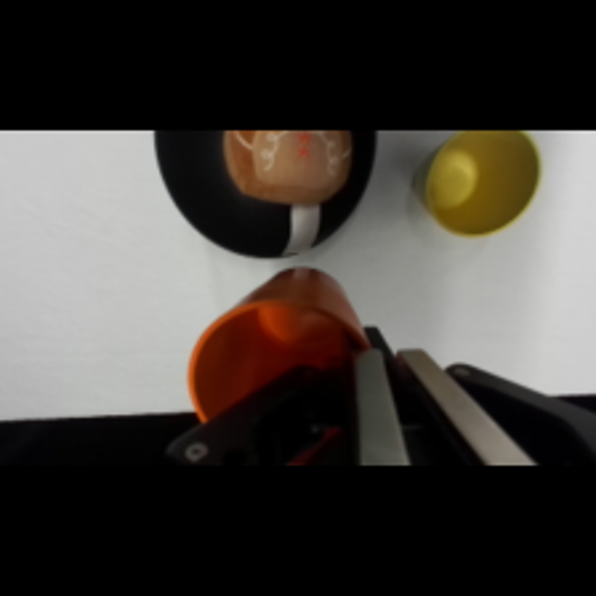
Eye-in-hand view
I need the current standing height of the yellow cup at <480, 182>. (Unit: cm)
Around 7.5 centimetres.

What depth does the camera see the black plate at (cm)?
Around 28.5 centimetres.

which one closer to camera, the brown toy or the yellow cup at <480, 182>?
The brown toy.

